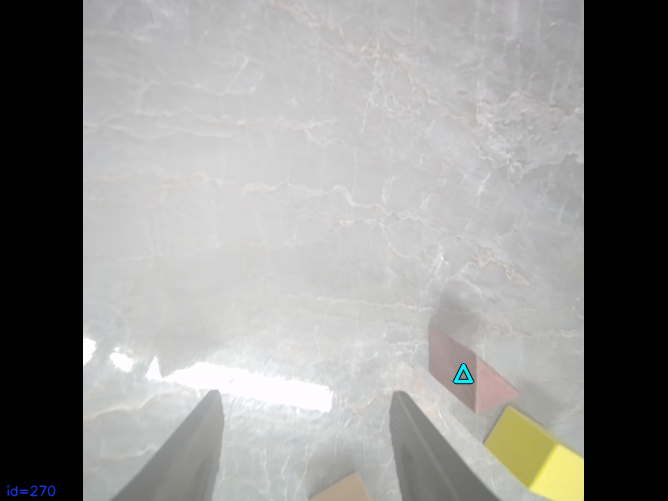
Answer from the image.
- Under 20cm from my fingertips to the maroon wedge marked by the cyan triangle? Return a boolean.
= true
